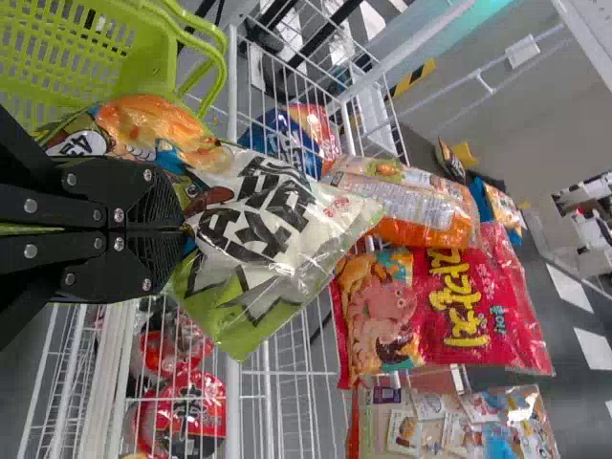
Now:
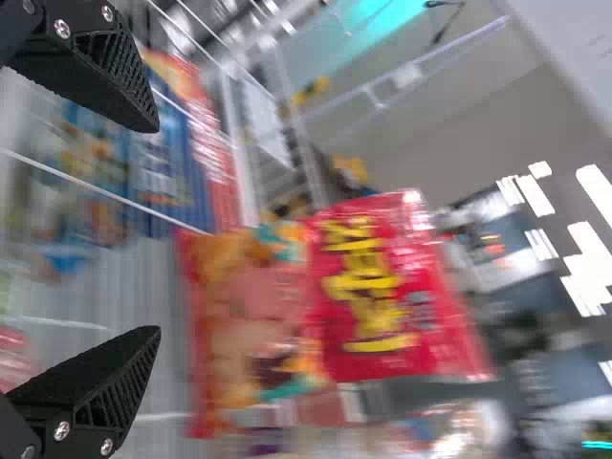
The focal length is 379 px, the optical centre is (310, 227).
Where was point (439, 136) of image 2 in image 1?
[559, 116]
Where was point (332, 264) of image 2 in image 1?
[432, 283]
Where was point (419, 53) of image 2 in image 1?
[537, 29]
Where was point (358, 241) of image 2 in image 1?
[451, 266]
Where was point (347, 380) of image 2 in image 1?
[441, 362]
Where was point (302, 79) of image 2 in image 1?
[409, 65]
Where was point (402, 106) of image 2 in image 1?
[516, 88]
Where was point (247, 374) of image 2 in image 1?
[374, 353]
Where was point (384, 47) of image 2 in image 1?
[498, 23]
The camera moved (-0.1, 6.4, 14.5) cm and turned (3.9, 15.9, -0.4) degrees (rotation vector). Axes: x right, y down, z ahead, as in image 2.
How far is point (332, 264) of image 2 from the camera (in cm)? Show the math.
Same point in image 1: (432, 283)
Lens distortion: small
With the camera's turn undone = (432, 283) rotated by (-3.9, -15.9, 0.4) degrees = (323, 307)
Shift in y = 307 − 264 = 43 px
Pixels from centre = 307 − 227 = 80 px
Depth = (focal length × move down − pixels from centre × move ahead) ÷ shift = (379 × 6.4 − 80 × 14.5) ÷ 43 = (2425.6 − 1160) ÷ 43 = 1265.6 ÷ 43 = 29.4 cm
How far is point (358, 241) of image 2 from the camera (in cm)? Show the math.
Same point in image 1: (451, 266)
Lens distortion: small
With the camera's turn undone = (451, 266) rotated by (-3.9, -15.9, 0.4) degrees = (340, 290)
Shift in y = 290 − 241 = 49 px
Pixels from centre = 290 − 227 = 63 px
Depth = (focal length × move down − pixels from centre × move ahead) ÷ shift = (379 × 6.4 − 63 × 14.5) ÷ 49 = (2425.6 − 913.5) ÷ 49 = 1512.1 ÷ 49 = 30.9 cm
